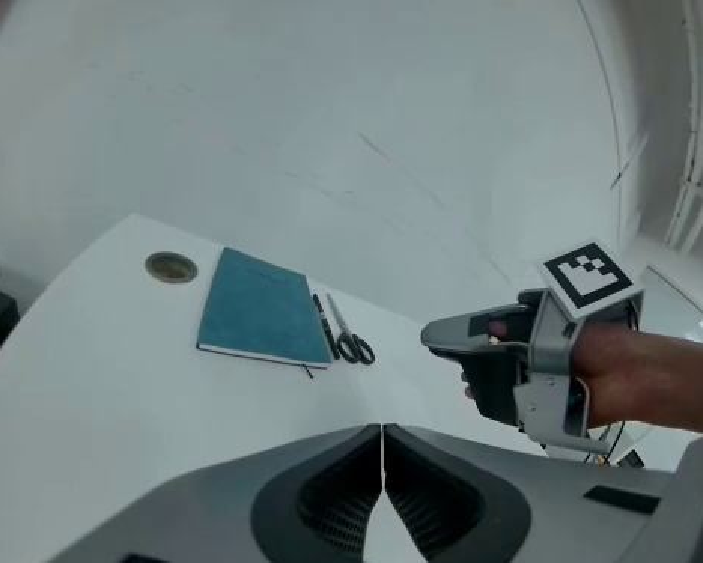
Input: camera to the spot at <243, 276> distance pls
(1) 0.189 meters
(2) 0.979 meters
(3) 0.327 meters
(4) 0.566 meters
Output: (3) 0.327 meters
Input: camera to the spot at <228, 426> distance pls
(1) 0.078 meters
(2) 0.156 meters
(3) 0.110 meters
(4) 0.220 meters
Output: (2) 0.156 meters
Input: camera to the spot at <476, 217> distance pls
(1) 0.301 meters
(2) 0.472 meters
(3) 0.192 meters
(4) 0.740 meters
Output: (4) 0.740 meters
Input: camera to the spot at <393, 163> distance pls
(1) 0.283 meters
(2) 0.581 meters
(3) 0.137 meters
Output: (2) 0.581 meters
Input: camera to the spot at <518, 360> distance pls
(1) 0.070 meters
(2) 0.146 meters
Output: (2) 0.146 meters
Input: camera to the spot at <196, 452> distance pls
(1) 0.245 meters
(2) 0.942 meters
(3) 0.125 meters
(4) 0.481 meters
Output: (3) 0.125 meters
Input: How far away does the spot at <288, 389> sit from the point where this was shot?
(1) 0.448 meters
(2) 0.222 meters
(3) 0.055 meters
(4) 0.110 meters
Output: (2) 0.222 meters
